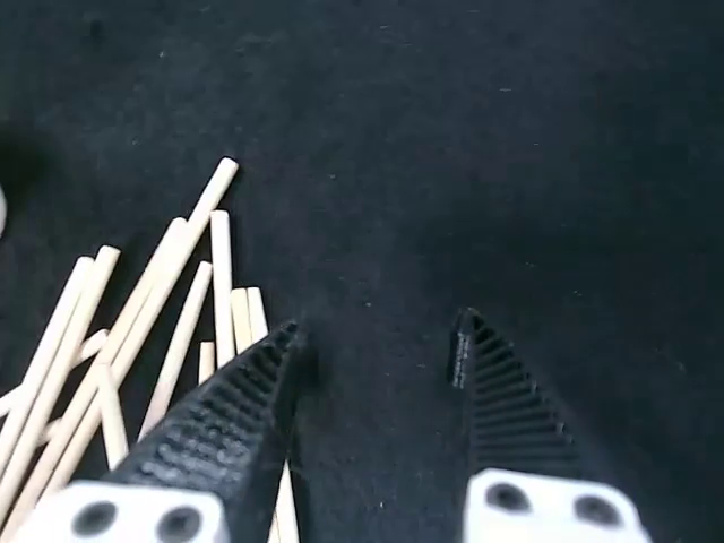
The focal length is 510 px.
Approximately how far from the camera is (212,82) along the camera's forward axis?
0.604 feet

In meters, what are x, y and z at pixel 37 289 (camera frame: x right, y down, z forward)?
(-0.116, 0.009, 0.188)

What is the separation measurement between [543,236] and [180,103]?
0.134 metres

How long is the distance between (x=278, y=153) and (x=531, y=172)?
85mm

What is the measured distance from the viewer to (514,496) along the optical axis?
0.079 metres

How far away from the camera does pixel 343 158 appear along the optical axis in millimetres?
176

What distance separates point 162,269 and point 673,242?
165 millimetres

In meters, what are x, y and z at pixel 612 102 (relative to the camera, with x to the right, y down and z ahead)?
(0.082, -0.051, 0.165)

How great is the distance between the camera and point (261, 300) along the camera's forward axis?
0.176 meters

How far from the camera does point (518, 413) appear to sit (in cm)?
9.9

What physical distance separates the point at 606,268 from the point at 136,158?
0.539 ft

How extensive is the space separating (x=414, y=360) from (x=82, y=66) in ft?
0.531

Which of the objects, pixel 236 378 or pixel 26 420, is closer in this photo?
pixel 236 378

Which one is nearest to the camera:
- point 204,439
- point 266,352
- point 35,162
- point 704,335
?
point 204,439

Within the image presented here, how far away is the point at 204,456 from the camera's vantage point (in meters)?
0.089

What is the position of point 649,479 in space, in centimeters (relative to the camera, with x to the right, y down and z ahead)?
(8.9, 6.5, 15.5)

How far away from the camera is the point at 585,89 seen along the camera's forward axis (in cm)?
16.6

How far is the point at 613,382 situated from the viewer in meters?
0.158

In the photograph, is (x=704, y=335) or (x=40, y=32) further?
(x=40, y=32)

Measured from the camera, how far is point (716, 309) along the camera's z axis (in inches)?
6.12

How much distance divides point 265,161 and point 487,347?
0.335 ft

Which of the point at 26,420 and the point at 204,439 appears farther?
the point at 26,420

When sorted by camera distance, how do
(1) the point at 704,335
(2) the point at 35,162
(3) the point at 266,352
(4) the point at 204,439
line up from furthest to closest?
(2) the point at 35,162, (1) the point at 704,335, (3) the point at 266,352, (4) the point at 204,439
